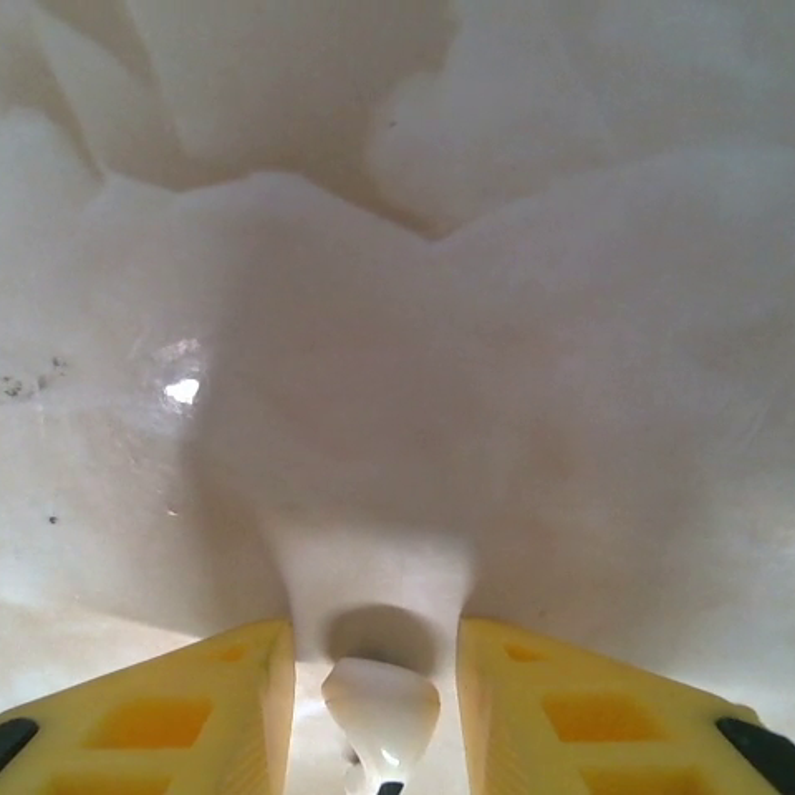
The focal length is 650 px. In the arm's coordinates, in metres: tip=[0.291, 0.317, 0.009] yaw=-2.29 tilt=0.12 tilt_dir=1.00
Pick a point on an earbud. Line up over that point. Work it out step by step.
Earbud: at (381, 711)
Where the gripper would land: (377, 650)
Gap right in the picture ≈ 0.001 m
Gap up in the picture ≈ -0.003 m
Picture right, in the arm's axes = (cos(yaw), sin(yaw)) = (cos(-2.29), sin(-2.29)) = (-0.659, -0.752)
Picture up, in the arm's axes = (-sin(yaw), cos(yaw)) = (0.752, -0.659)
Move = gap right × picture right + gap up × picture up = 0.001 × (-0.659, -0.752) + (-0.003) × (0.752, -0.659) = (-0.003, 0.001) m
Goal = tip + move = (0.291, 0.317) + (-0.003, 0.001) = (0.288, 0.318) m
Length of the move = √((-0.003)² + 0.001²) = 0.003 m
Lined up before the move (within 0.02 m)? 0.003 < 0.02, so yes
